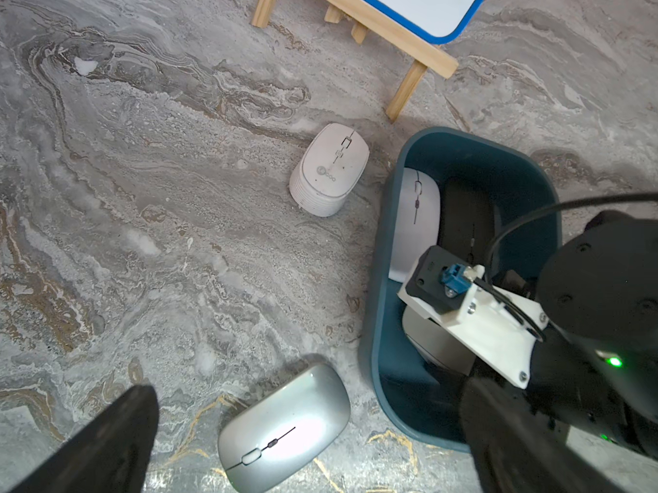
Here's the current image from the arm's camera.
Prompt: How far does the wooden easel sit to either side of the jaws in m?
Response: Approximately 0.033 meters to the right.

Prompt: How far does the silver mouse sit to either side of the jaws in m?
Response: Approximately 0.027 meters to the left.

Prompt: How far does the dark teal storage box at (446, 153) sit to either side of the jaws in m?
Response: Approximately 0.132 meters to the right.

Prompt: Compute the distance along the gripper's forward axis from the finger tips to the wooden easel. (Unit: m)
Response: Around 0.271 meters forward.

